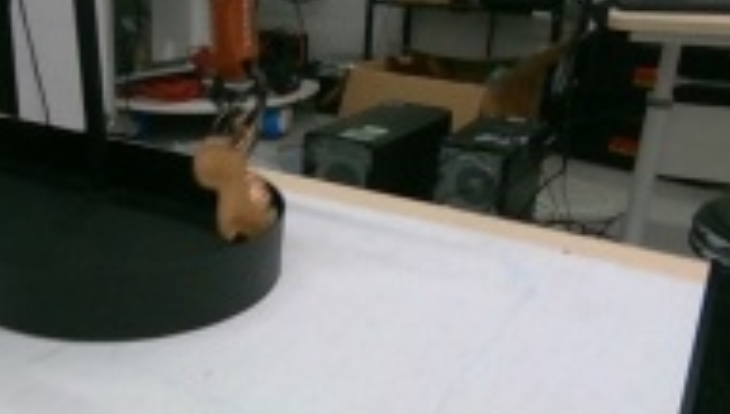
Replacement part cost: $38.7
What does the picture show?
A small tan figure is at the rim of a round black container on a white-topped table, with boxy black equipment and cables behind.
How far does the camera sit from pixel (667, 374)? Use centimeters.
about 32.2 cm
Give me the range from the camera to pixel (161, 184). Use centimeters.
about 44.0 cm
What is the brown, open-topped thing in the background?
It looks like a cardboard box.
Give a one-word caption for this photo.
Workshop
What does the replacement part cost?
$38.7
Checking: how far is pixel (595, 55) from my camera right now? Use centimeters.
about 287.8 cm
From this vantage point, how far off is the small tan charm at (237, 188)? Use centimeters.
about 35.9 cm
